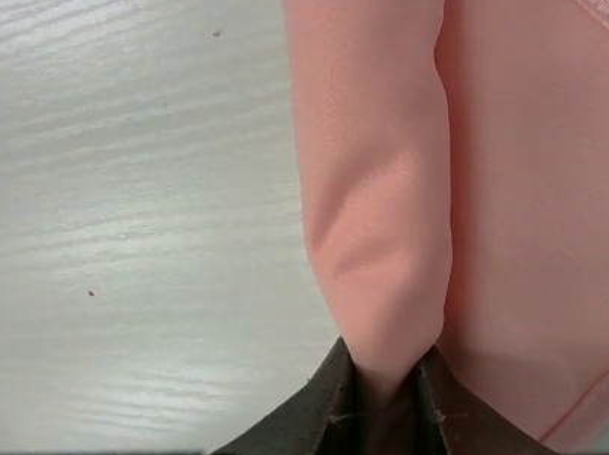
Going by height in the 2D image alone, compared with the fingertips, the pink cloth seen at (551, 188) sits higher.
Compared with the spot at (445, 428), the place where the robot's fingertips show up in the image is higher.
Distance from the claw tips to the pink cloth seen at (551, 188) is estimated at 6cm.
